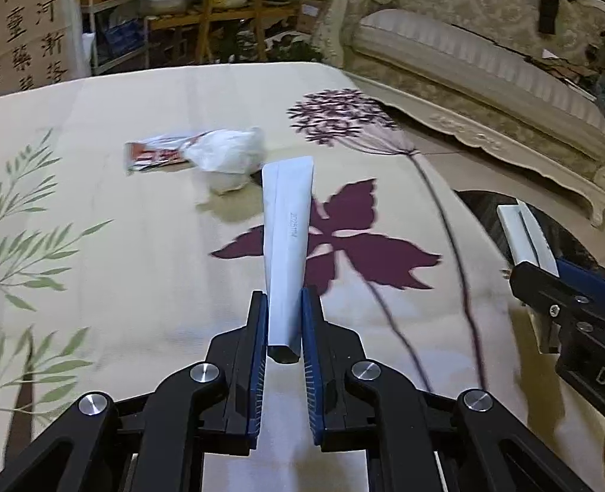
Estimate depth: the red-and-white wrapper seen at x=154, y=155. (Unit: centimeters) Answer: 24.2cm
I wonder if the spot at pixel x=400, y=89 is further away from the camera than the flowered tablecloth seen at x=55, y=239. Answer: yes
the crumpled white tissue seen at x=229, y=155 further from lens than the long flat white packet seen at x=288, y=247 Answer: yes
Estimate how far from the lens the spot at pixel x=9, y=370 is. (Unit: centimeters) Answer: 13.3cm
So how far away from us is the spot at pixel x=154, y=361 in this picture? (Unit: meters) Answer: 0.158m
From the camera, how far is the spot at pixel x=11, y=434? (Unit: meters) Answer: 0.113m
